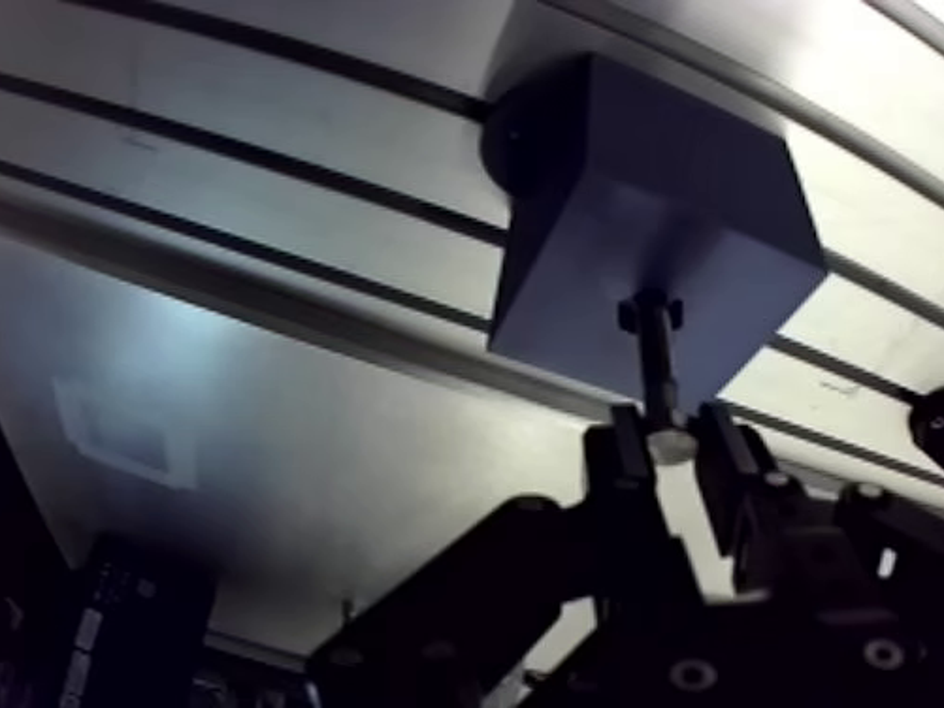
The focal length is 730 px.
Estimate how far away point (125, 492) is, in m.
0.454
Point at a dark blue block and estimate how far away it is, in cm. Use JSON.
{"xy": [652, 185], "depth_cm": 17.6}
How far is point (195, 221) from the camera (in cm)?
27.9
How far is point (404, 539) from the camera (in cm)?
45.4
